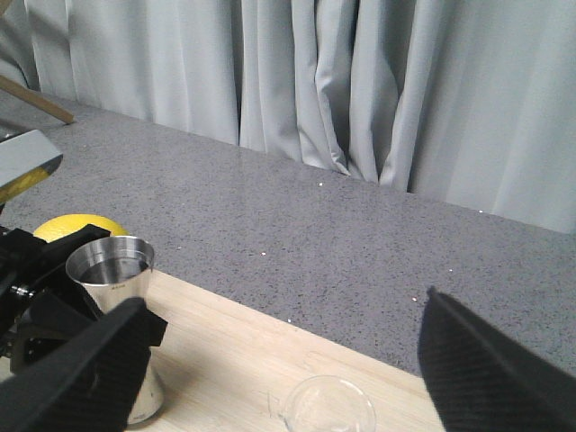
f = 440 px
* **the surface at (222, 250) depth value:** 490 mm
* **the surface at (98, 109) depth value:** 854 mm
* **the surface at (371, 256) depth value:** 493 mm
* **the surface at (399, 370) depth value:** 342 mm
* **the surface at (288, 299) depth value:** 429 mm
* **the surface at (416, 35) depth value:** 522 mm
